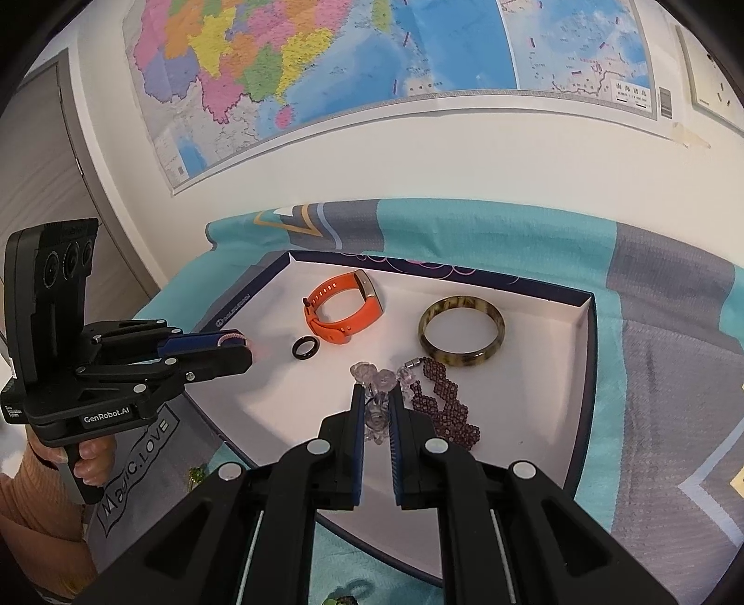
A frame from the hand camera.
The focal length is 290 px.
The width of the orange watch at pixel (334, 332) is 5.9 cm.
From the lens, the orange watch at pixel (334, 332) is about 20.9 cm away.
